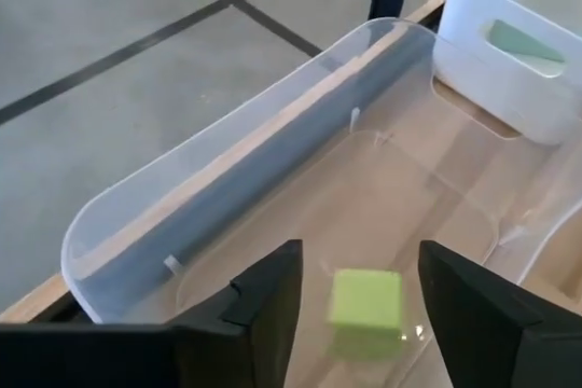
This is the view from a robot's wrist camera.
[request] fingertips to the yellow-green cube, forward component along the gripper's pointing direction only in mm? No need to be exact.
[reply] About 37 millimetres along the axis.
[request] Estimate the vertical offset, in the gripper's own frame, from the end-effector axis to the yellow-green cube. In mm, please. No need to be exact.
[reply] 45 millimetres down in the wrist view.
